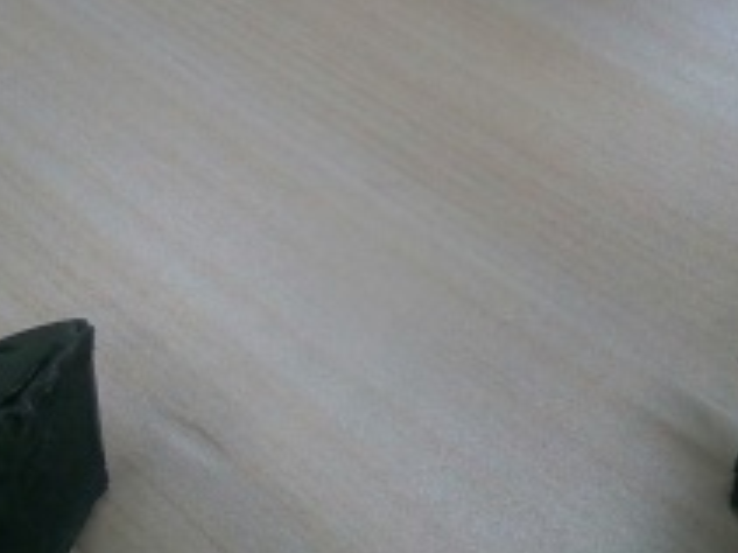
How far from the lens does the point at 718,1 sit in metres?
0.148

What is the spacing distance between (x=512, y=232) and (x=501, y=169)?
0.49 inches

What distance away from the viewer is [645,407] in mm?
107

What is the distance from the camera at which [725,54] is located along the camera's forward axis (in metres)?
0.141

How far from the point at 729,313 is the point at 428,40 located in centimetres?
7.0

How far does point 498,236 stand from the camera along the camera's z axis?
121 millimetres

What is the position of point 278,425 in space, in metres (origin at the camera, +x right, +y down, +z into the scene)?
(-0.013, 0.021, 0.104)

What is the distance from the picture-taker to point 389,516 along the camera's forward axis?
0.098 metres

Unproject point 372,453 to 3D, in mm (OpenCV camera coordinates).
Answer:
(0, 24, 102)

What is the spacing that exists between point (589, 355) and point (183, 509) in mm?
61

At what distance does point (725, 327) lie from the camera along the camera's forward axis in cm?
11.3

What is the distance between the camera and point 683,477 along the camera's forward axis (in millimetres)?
102

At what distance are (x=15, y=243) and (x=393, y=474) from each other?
0.069m

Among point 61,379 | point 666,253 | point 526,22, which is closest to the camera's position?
point 61,379

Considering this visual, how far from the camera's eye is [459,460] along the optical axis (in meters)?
0.102

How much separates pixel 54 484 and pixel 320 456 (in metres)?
0.039

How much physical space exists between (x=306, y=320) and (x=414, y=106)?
4.5cm

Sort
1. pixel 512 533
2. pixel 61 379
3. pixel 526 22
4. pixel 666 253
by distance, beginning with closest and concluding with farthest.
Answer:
pixel 61 379 < pixel 512 533 < pixel 666 253 < pixel 526 22

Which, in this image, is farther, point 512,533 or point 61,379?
point 512,533

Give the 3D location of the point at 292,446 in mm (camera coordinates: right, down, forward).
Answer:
(-11, 23, 103)

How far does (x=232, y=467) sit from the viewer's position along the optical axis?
0.101m

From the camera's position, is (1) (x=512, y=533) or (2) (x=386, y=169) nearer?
(1) (x=512, y=533)

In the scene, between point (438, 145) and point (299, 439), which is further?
point (438, 145)
